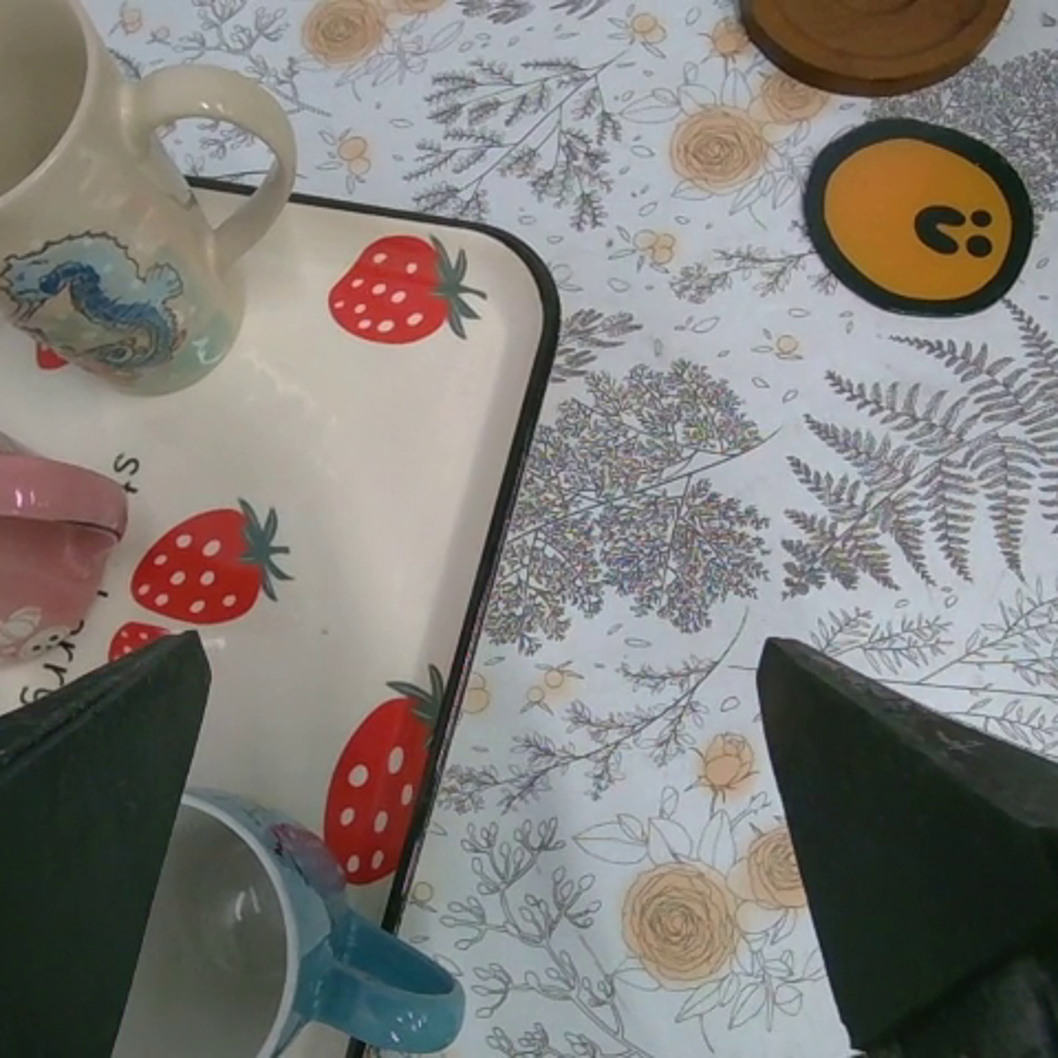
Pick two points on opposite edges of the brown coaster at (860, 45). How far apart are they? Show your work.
Real size ≈ 8.8 cm
Edge pixels: (761, 48), (981, 48)
Size in pixels = 981 - 761 = 220 px
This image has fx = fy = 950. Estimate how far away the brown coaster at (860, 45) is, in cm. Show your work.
Depth = focal length * real size / size in pixels = 950 * 8.8 / 220 = 38.0 cm
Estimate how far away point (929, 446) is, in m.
0.351
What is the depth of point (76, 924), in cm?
10.3
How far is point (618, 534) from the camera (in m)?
0.358
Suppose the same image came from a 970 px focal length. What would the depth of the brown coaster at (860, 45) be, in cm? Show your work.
Depth = focal length * real size / size in pixels = 970 * 8.8 / 220 = 38.8 cm
